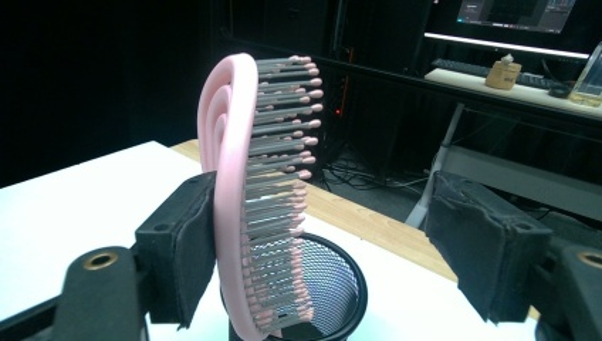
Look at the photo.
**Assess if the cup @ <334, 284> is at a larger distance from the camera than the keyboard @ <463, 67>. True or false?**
False.

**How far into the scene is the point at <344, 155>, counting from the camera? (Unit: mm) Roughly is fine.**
It's roughly 2134 millimetres from the lens.

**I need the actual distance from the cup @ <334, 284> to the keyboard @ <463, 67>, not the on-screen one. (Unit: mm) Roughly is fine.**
About 1298 millimetres, straight-line.

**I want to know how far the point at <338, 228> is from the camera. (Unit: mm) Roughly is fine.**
The camera is 395 millimetres from the point at <338, 228>.

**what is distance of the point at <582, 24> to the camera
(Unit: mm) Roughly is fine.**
It's 1115 millimetres away.

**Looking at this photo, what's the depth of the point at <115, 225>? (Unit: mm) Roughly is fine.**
349 millimetres or so.

